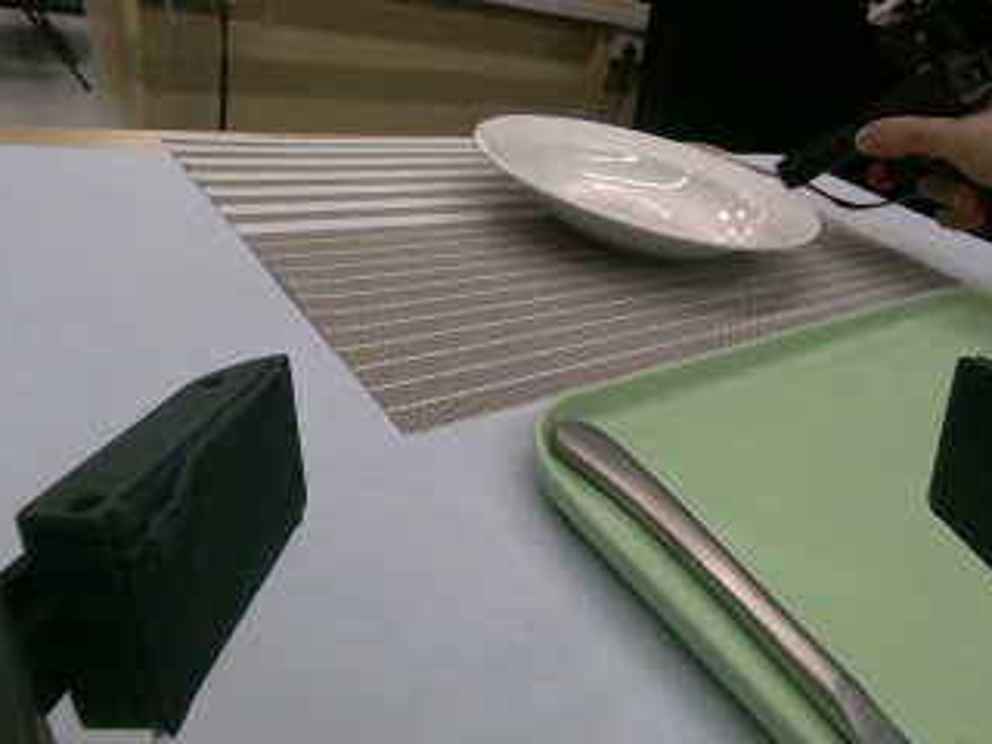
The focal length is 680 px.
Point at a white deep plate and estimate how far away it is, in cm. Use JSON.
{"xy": [649, 187], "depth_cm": 47.4}
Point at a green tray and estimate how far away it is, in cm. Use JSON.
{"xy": [850, 451], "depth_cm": 25.6}
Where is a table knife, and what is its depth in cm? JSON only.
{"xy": [711, 571], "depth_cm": 17.9}
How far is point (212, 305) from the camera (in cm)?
25.0
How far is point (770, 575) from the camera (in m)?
0.191
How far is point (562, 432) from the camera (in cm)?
21.5
